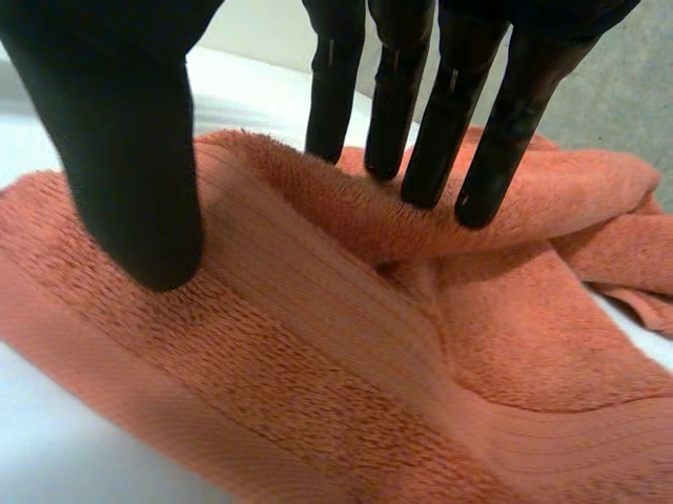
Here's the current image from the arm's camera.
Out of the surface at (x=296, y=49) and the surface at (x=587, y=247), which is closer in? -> The surface at (x=587, y=247).
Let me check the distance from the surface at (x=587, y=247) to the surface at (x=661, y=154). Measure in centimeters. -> Roughly 31.4 cm.
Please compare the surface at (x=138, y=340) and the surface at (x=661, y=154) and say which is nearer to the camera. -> The surface at (x=138, y=340).
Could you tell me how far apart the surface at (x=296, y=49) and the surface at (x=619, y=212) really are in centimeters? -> Roughly 62.5 cm.
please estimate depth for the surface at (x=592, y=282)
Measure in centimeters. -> Roughly 26.7 cm.
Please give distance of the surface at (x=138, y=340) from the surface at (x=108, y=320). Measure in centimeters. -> Roughly 0.9 cm.
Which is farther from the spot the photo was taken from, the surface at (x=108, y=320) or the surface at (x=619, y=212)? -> The surface at (x=619, y=212).
